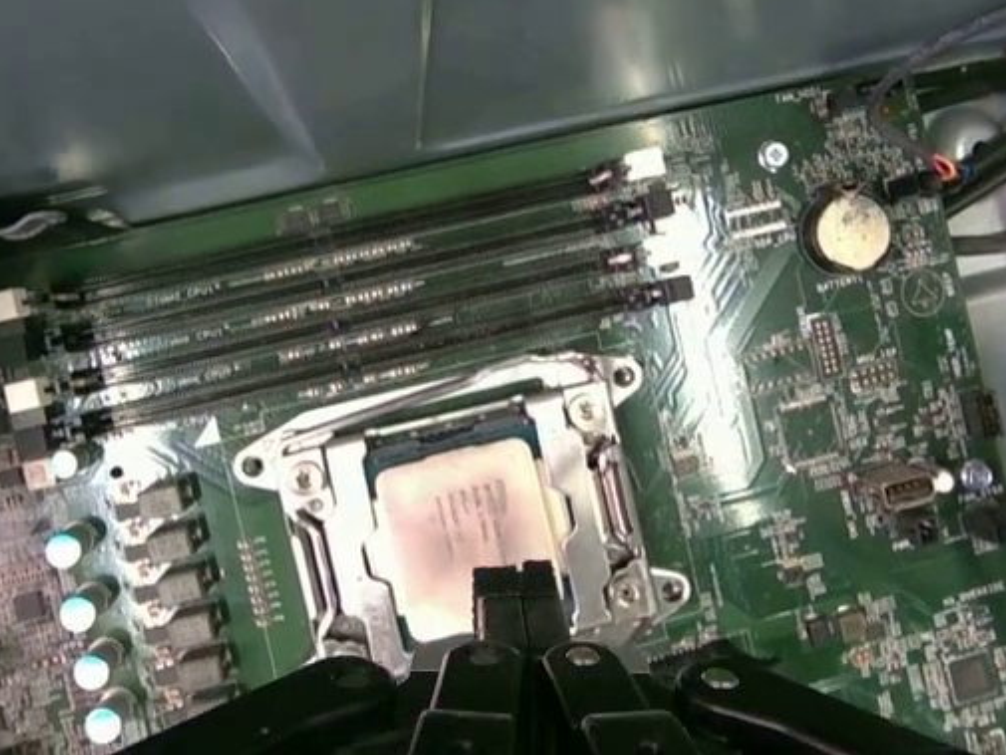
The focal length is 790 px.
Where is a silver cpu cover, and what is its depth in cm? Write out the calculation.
Location: (415, 485)
Edges: (299, 562), (629, 488)
Span in pixels = √((629 - 299)² + (562 - 488)²) = 338 px
Physical span ≈ 8.2 cm
Depth = focal length × physical span / span in pixels = 790 × 8.2 / 338 = 19.2 cm
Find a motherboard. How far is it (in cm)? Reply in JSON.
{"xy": [170, 461], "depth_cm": 19.0}
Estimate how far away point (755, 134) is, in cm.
20.5
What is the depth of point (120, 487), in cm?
18.9
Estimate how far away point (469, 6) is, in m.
0.104
